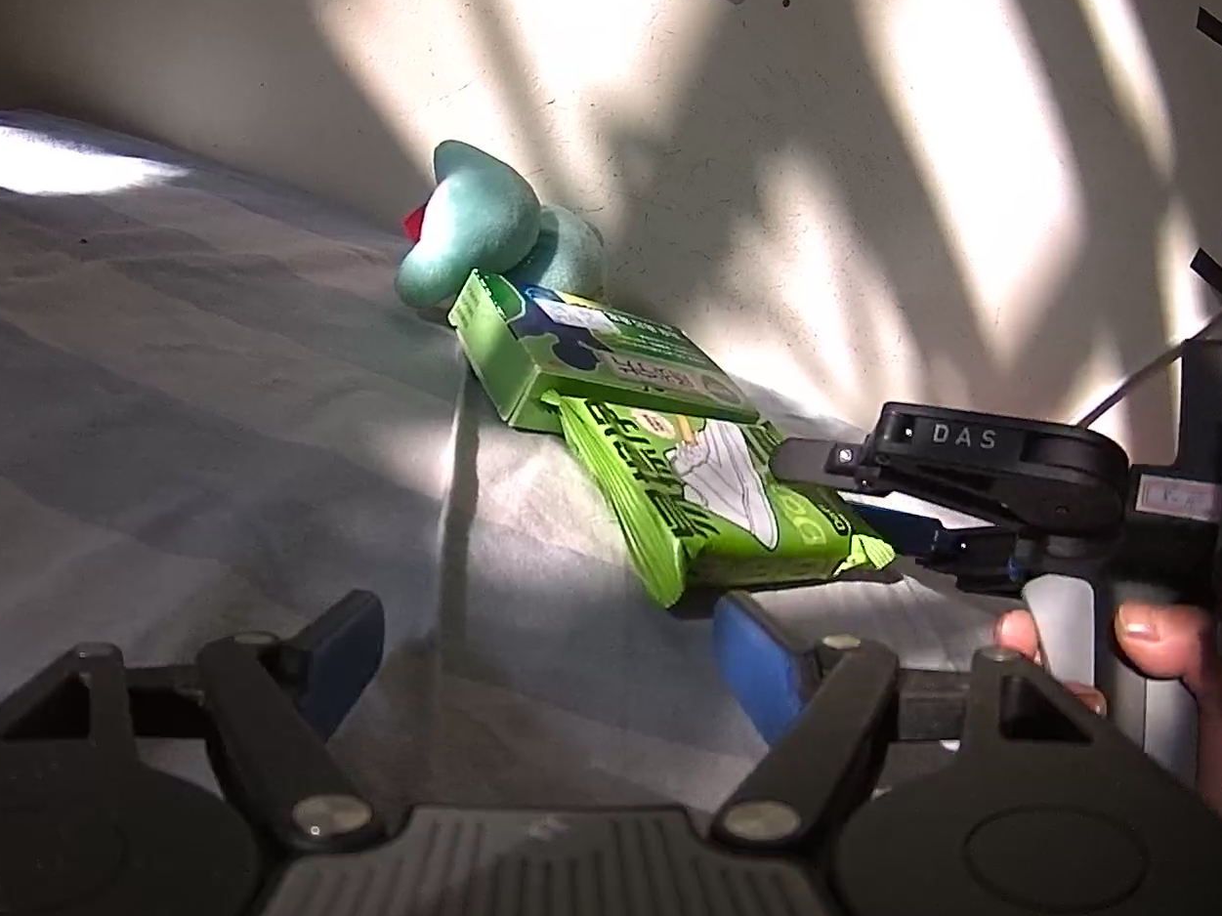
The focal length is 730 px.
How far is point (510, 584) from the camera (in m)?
0.204
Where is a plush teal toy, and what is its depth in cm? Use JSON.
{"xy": [484, 220], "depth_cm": 31.0}
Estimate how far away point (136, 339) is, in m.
0.225
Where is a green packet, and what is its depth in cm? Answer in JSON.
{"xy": [701, 510], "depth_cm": 22.8}
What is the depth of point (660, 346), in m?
0.338
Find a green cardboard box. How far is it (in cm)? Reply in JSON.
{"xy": [533, 343], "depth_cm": 27.6}
